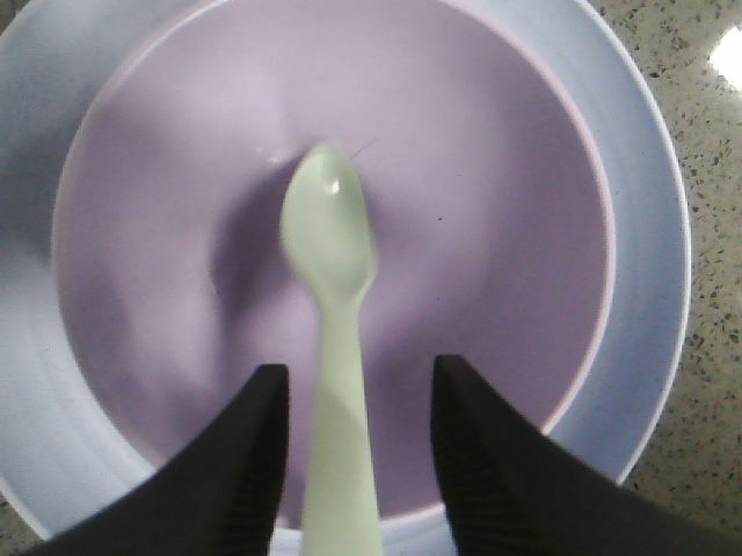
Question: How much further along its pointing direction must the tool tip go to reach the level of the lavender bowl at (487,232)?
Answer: About 6.7 centimeters along the axis.

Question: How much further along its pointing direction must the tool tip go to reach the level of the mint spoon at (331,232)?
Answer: About 6.0 centimeters along the axis.

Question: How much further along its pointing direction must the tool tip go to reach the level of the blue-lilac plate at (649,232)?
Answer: About 7.8 centimeters along the axis.

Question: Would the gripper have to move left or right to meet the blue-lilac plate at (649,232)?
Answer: The blue-lilac plate at (649,232)? right.

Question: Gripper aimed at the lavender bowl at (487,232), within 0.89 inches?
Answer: No.

